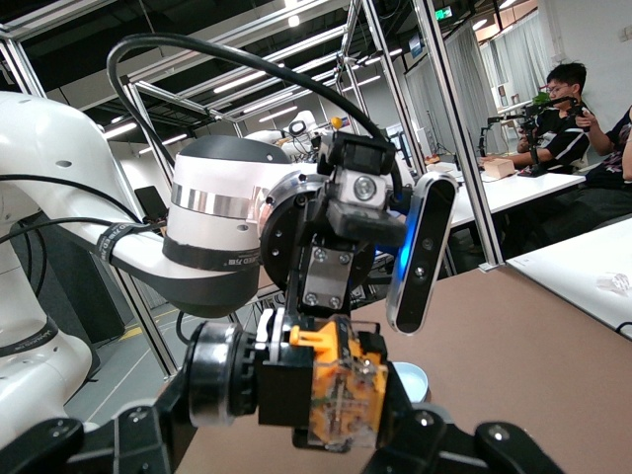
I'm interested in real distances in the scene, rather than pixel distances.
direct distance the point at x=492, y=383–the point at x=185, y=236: 694 mm
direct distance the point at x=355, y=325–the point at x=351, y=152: 73 mm
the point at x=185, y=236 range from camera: 314 mm
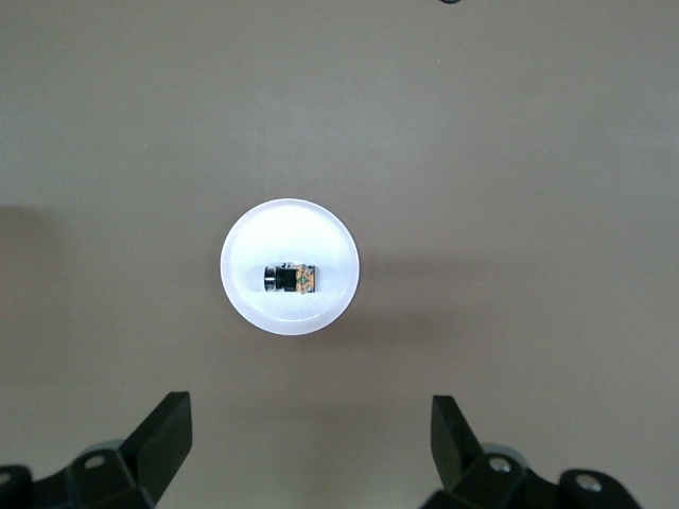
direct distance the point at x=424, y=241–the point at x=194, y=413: 416 mm
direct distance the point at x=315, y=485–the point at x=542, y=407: 356 mm
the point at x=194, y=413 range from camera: 600 mm
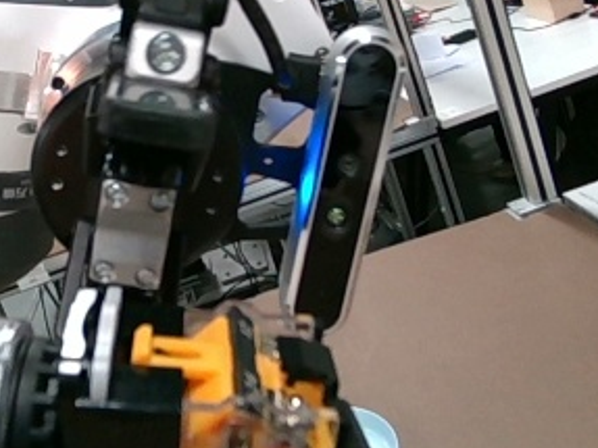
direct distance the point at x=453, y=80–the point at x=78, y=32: 2078 mm
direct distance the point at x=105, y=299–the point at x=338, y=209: 59 mm
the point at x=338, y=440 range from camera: 139 mm
